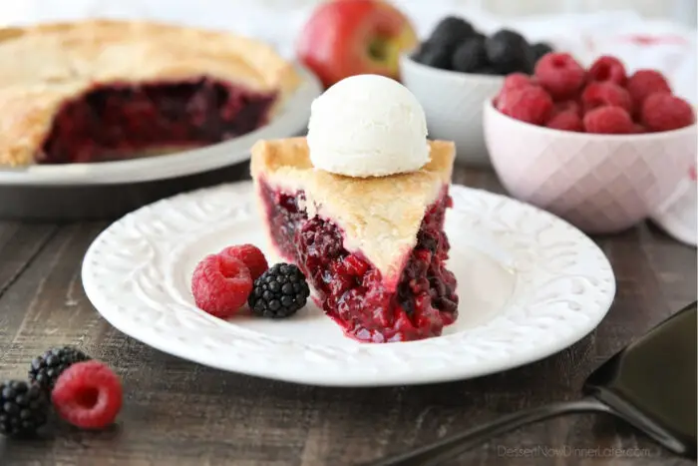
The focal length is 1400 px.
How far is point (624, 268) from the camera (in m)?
0.679
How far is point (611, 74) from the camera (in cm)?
70.7
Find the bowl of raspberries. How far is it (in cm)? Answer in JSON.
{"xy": [589, 140], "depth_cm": 68.4}
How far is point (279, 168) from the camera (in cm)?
64.8
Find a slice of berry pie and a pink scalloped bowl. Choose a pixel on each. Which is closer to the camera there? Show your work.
Slice of berry pie: at (363, 239), depth ~ 59.5 cm
Pink scalloped bowl: at (588, 171), depth ~ 69.4 cm
Compare the depths: 59.5 < 69.4
Answer: slice of berry pie
